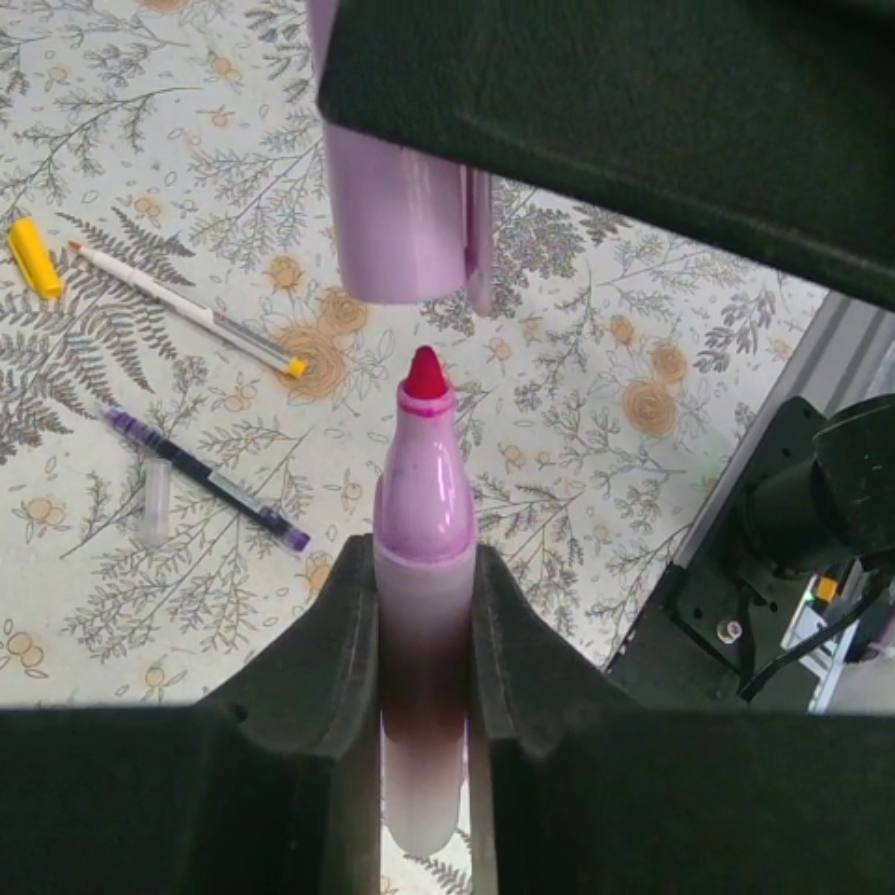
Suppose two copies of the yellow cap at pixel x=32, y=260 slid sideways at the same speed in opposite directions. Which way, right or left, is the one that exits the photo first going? left
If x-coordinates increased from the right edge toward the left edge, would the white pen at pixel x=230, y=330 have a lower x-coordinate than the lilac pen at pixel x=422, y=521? no
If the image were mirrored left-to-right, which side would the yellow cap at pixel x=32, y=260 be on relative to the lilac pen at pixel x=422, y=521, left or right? right
